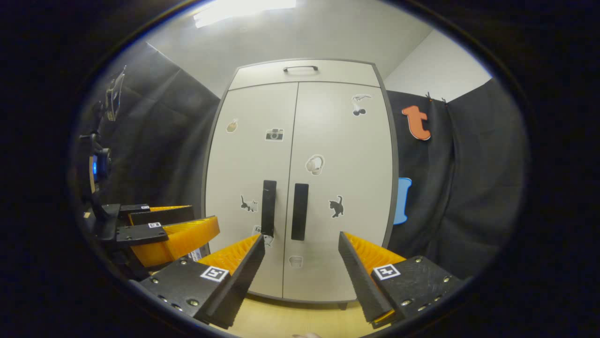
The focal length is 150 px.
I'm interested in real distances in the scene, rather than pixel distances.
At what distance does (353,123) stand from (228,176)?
1.212 feet

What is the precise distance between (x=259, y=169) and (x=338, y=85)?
36.0 centimetres

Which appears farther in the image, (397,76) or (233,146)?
(397,76)

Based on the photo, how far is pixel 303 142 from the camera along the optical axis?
36.5cm

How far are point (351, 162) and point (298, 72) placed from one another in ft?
1.244

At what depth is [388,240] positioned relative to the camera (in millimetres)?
307

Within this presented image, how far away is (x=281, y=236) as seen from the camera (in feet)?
1.162

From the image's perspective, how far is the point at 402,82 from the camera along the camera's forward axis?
113.2 centimetres

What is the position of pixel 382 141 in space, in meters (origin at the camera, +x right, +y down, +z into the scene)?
(0.206, -0.089, 0.333)

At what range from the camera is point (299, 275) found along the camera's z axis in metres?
0.339

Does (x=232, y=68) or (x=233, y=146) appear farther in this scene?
(x=232, y=68)

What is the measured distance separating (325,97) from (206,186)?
1.481 ft

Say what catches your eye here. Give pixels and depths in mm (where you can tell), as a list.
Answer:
- thin black handle (301, 67): 398 mm
- floor (291, 319)
- pale grey double-door shoe cabinet (338, 140): 352 mm

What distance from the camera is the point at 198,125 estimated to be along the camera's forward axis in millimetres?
777

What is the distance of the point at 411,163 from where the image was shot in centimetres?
71.1

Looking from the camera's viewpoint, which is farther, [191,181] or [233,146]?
[191,181]

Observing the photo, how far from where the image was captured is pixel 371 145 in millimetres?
337

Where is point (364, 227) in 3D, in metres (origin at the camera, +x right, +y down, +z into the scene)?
(0.157, 0.153, 0.322)
